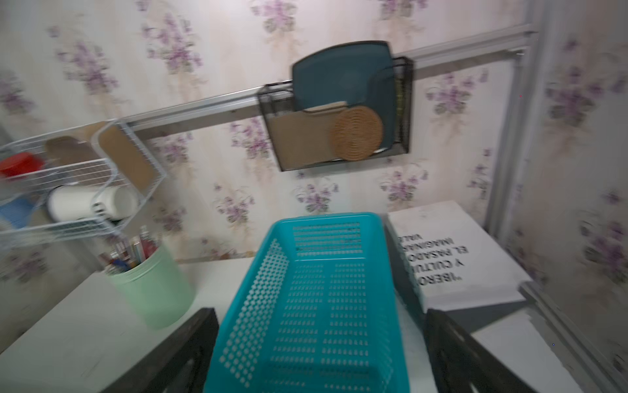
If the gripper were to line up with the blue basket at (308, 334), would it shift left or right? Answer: Left
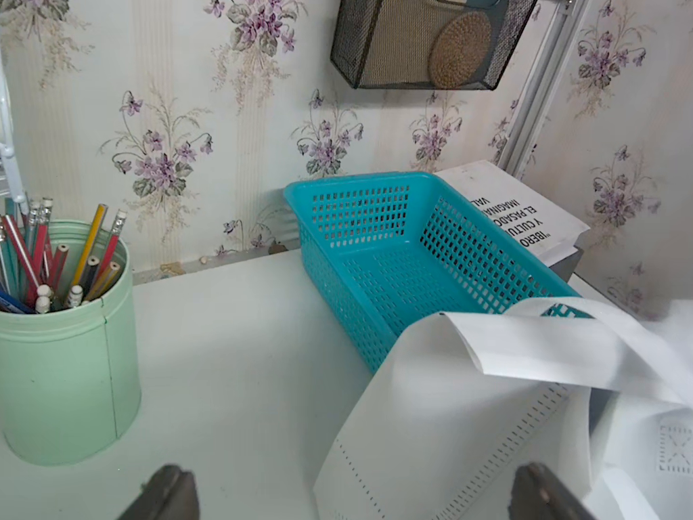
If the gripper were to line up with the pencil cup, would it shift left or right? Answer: Left
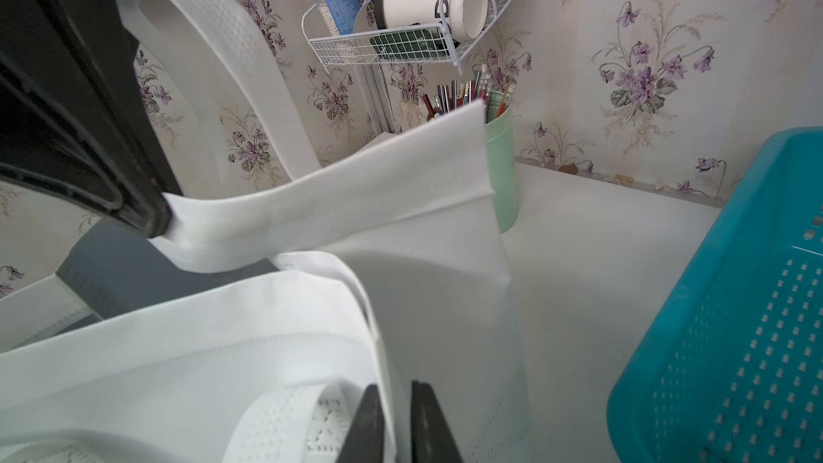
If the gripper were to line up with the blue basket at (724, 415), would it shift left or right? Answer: Right
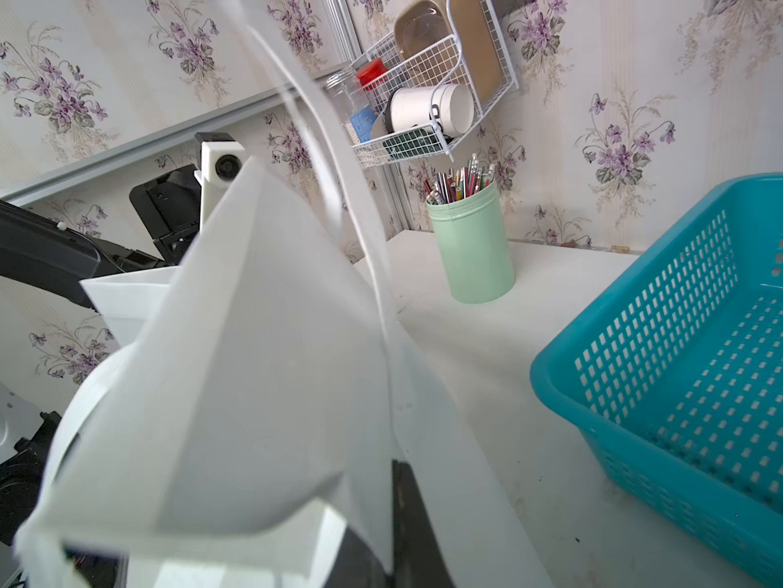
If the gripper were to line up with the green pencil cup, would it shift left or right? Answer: Right
